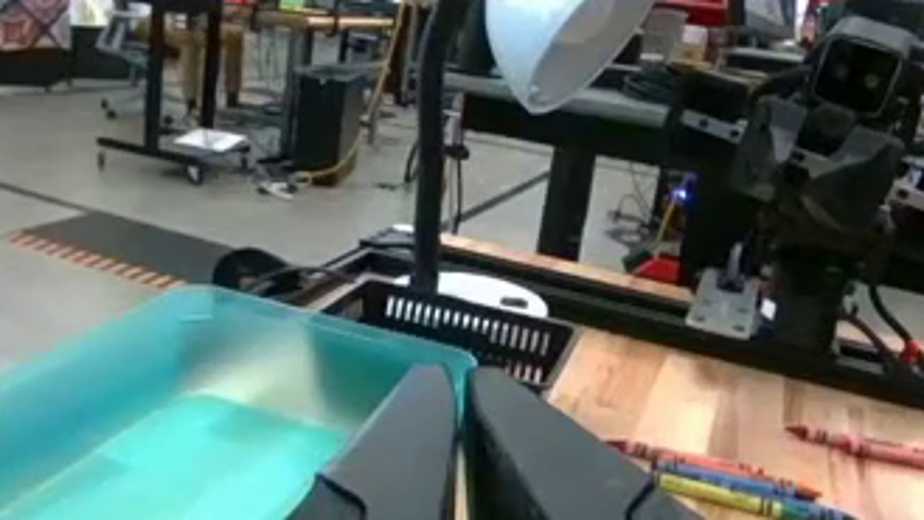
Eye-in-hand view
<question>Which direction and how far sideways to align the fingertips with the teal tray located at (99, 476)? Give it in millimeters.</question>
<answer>152 mm left</answer>
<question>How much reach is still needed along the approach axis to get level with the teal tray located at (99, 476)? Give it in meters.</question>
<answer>0.294 m</answer>
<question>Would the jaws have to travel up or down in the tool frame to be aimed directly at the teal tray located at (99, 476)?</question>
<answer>down</answer>
